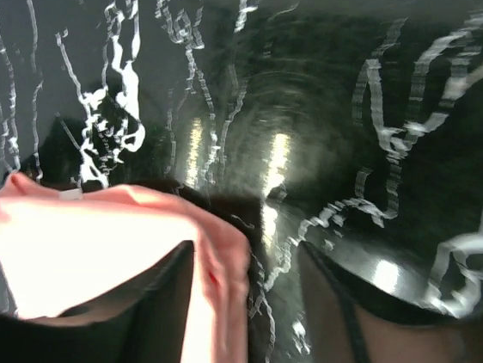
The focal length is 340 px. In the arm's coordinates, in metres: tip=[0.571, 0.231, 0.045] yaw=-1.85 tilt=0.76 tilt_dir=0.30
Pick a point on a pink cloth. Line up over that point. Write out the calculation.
Pink cloth: pixel (65, 251)
Going straight down, the gripper lands at: (274, 227)
Offset right in the image ≈ -0.153 m
Offset up in the image ≈ -0.036 m
Image right, in the arm's axes = (cos(yaw), sin(yaw)) = (cos(-1.85), sin(-1.85)) = (-0.276, -0.961)
Image up, in the arm's axes = (-sin(yaw), cos(yaw)) = (0.961, -0.276)
Move = offset right × image right + offset up × image up = -0.153 × (-0.276, -0.961) + (-0.036) × (0.961, -0.276) = (0.008, 0.157) m
Goal = tip + move = (0.571, 0.231) + (0.008, 0.157) = (0.579, 0.388) m
Distance to move = √(0.008² + 0.157²) = 0.157 m
Already lined up (within 0.02 m)? 0.157 ≥ 0.02, so no
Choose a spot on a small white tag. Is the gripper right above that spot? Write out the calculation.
Small white tag: pixel (75, 193)
Going straight down, the gripper lands at: (274, 227)
Offset right in the image ≈ -0.158 m
Offset up in the image ≈ 0.003 m
Image right, in the arm's axes = (cos(yaw), sin(yaw)) = (cos(-1.85), sin(-1.85)) = (-0.276, -0.961)
Image up, in the arm's axes = (-sin(yaw), cos(yaw)) = (0.961, -0.276)
Move = offset right × image right + offset up × image up = -0.158 × (-0.276, -0.961) + 0.003 × (0.961, -0.276) = (0.046, 0.151) m
Goal = tip + move = (0.571, 0.231) + (0.046, 0.151) = (0.617, 0.382) m
Distance to move = √(0.046² + 0.151²) = 0.158 m
Lined up (within 0.02 m)? 0.158 ≥ 0.02, so no
